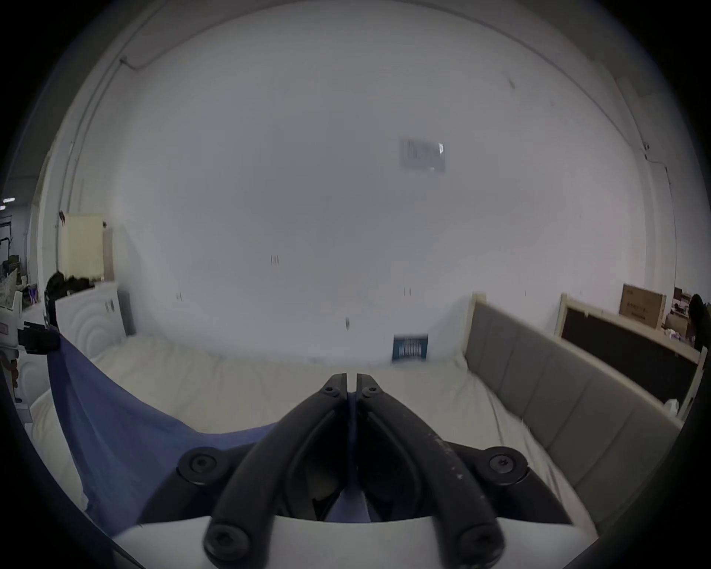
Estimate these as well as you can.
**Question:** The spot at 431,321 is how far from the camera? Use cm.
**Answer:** Somewhere near 97.2cm.

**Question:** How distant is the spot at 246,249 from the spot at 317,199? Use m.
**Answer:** They're about 0.407m apart.

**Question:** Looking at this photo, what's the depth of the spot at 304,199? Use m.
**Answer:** The camera is 0.868m from the spot at 304,199.

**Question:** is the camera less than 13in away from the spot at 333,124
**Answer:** no

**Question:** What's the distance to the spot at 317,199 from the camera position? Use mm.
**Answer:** About 870mm.

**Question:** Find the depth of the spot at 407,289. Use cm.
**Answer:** I'd estimate 94.5cm.

